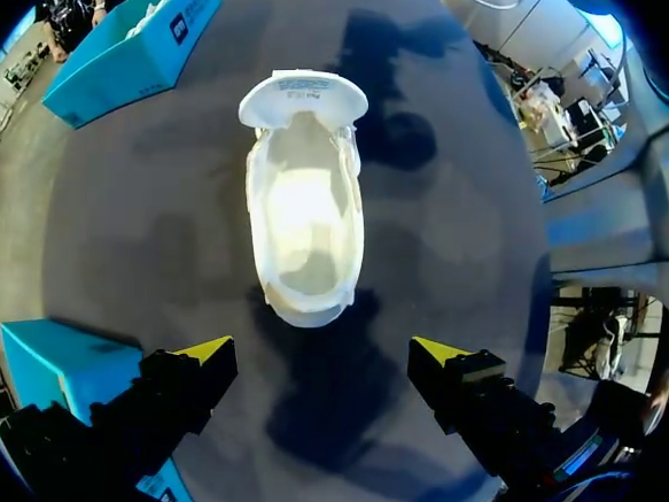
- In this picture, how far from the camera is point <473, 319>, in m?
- It's about 0.276m away.
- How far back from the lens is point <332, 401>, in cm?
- Roughly 24.7cm.
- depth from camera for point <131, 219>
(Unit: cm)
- Point <131, 219> sits about 24.3cm away.
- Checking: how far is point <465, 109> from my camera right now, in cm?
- Somewhere near 31.8cm.
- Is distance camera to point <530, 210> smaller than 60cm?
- Yep
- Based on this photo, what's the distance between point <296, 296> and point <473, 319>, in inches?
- ~10.0in
